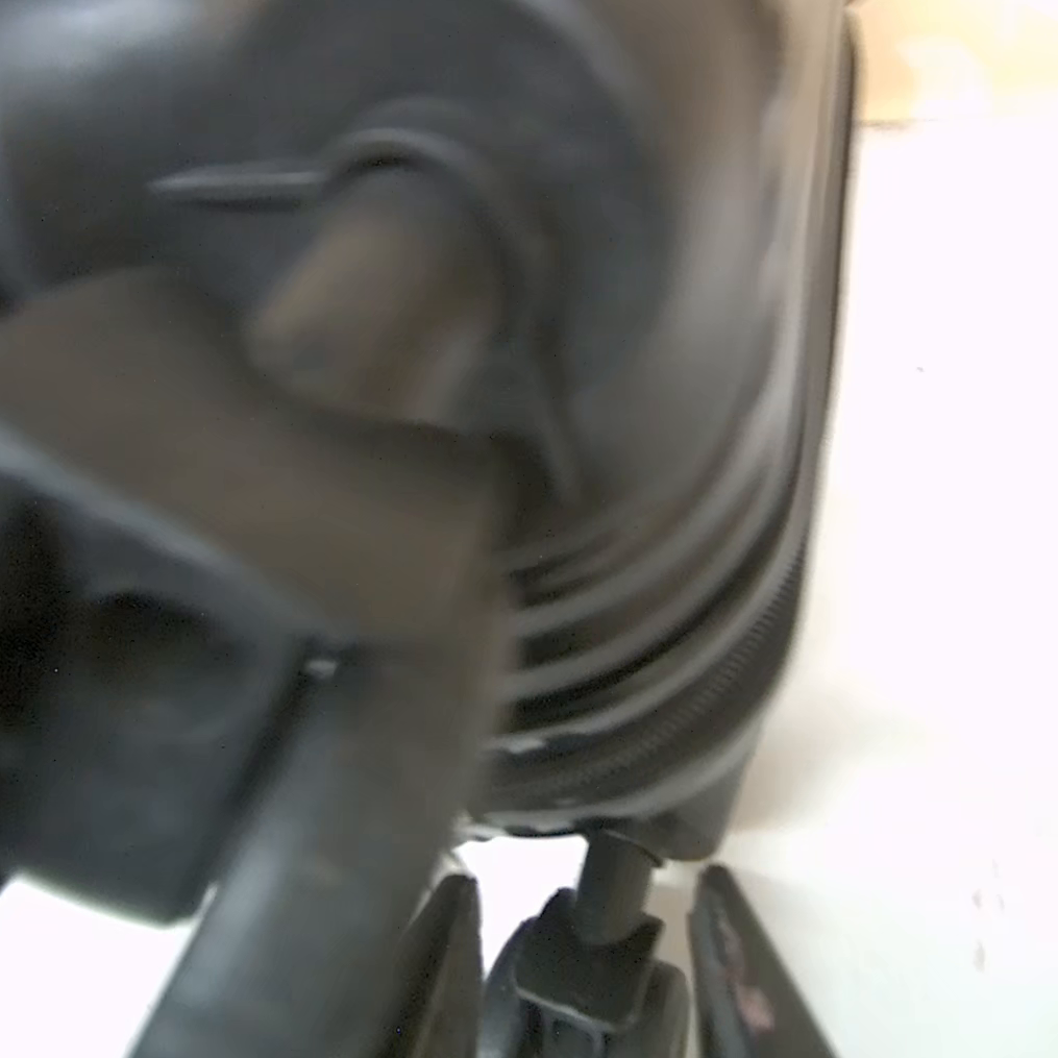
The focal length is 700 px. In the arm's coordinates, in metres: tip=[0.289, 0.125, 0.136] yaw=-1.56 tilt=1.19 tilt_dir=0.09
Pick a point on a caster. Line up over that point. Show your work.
Caster: at (576, 991)
Spot straight below the gripper: (630, 1008)
Error right in the picture ≈ -0.012 m
Error up in the picture ≈ 0.003 m
Picture right, in the arm's axes = (cos(yaw), sin(yaw)) = (cos(-1.56), sin(-1.56)) = (0.011, -1.000)
Picture up, in the arm's axes = (-sin(yaw), cos(yaw)) = (1.000, 0.011)
Move = error right × picture right + error up × picture up = -0.012 × (0.011, -1.000) + 0.003 × (1.000, 0.011) = (0.003, 0.012) m
Goal = tip + move = (0.289, 0.125) + (0.003, 0.012) = (0.292, 0.137) m
Distance to move = √(0.003² + 0.012²) = 0.012 m
Already lined up (within 0.02 m)? 0.012 < 0.02, so yes
